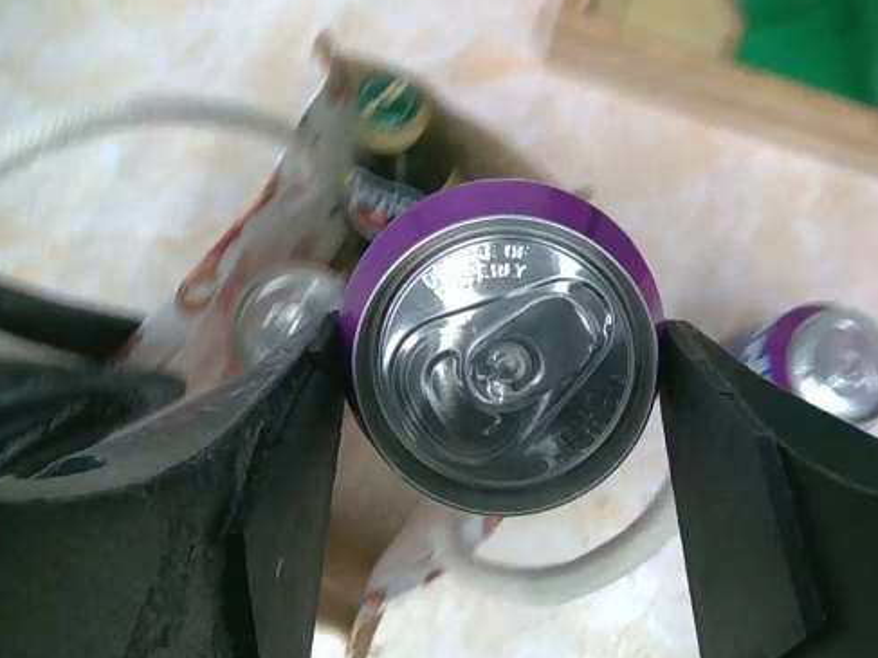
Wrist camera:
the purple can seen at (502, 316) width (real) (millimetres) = 55
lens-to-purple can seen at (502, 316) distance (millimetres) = 125
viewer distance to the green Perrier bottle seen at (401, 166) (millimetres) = 316
